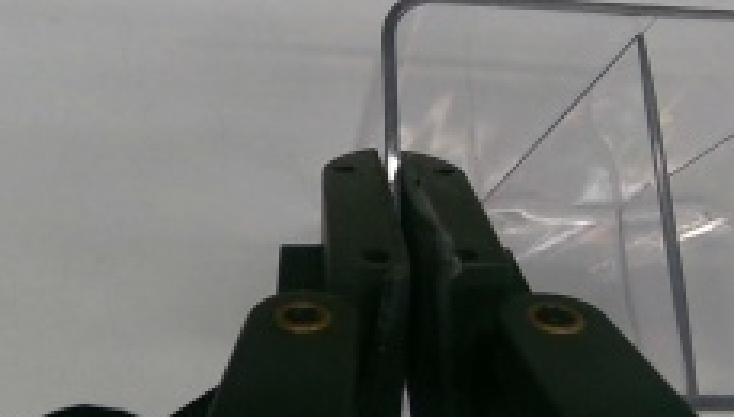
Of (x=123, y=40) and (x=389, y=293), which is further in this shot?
(x=123, y=40)

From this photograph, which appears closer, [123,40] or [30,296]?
[30,296]

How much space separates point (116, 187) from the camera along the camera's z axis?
19.4cm

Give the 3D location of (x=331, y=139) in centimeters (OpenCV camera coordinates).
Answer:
(-1.1, -2.1, 21.1)

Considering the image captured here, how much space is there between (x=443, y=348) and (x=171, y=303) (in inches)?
4.76

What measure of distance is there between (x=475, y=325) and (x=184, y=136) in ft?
0.461

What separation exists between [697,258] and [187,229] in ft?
0.519

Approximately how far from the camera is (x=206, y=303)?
19.0 centimetres

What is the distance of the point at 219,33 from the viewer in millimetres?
214

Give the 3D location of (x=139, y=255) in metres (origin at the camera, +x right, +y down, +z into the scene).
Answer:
(-0.063, 0.013, 0.190)

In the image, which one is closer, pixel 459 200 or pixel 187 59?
pixel 459 200

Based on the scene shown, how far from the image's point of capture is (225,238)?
0.195 meters

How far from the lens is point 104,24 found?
0.208 m

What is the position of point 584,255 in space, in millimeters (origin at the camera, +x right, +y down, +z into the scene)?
(67, 14, 216)

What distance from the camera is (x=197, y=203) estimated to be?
0.197 meters

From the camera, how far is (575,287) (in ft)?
0.699

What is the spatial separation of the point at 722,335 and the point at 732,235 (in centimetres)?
3.3

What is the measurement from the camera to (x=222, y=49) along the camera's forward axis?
213mm

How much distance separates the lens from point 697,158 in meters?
0.230

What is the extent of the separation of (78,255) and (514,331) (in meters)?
0.147

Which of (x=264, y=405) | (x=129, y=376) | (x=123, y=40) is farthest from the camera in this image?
(x=123, y=40)

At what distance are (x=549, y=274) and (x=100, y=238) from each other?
0.430ft

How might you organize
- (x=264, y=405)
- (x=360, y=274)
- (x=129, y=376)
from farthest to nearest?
(x=129, y=376)
(x=360, y=274)
(x=264, y=405)
